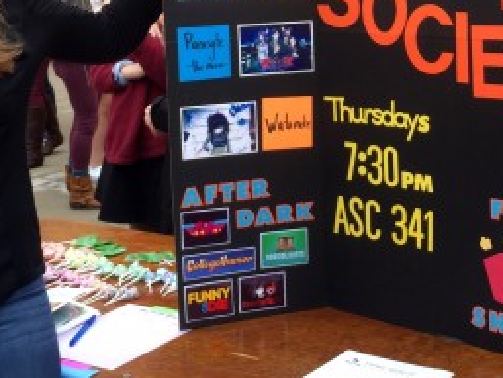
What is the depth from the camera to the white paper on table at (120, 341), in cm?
235.2
